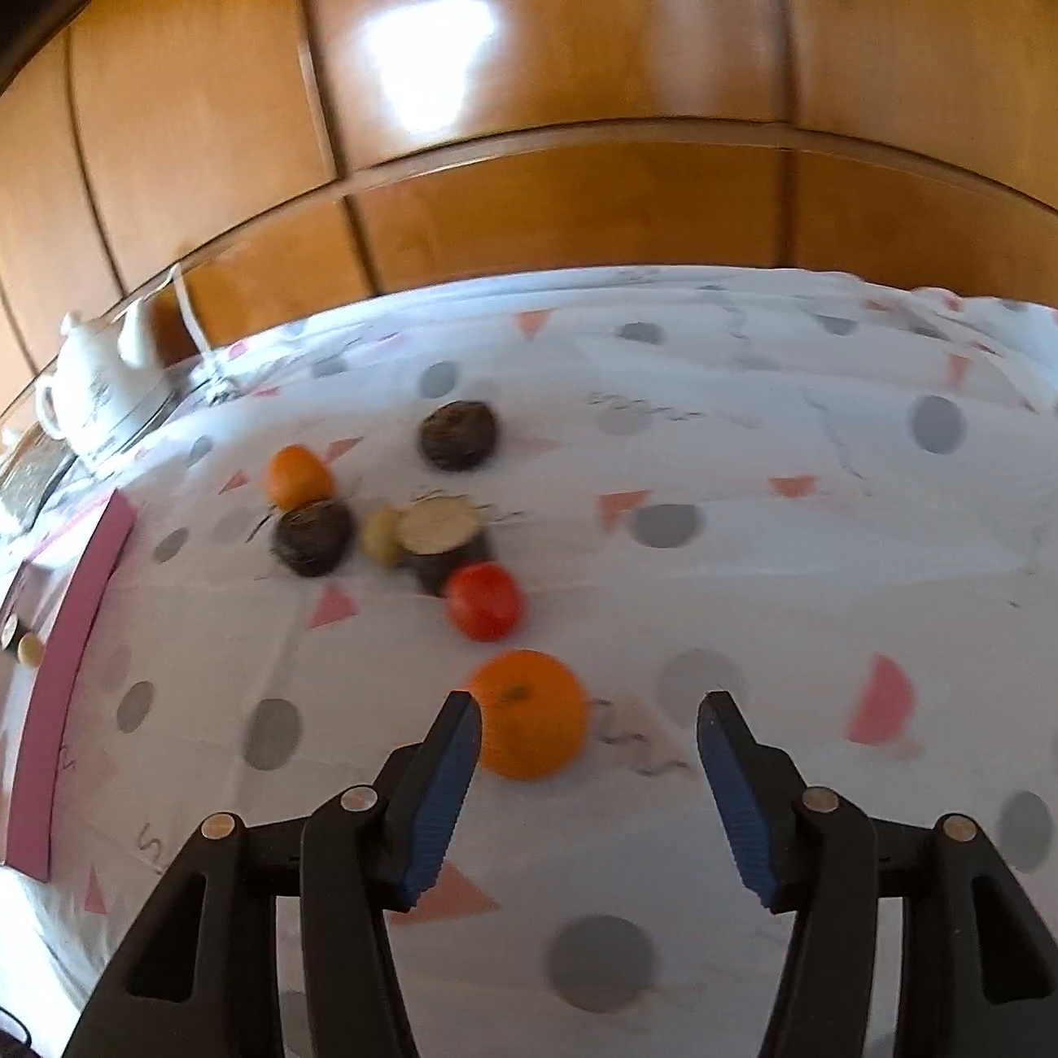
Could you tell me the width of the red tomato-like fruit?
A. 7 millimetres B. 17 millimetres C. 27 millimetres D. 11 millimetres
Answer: C
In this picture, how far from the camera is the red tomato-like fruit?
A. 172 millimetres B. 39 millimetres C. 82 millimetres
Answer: A
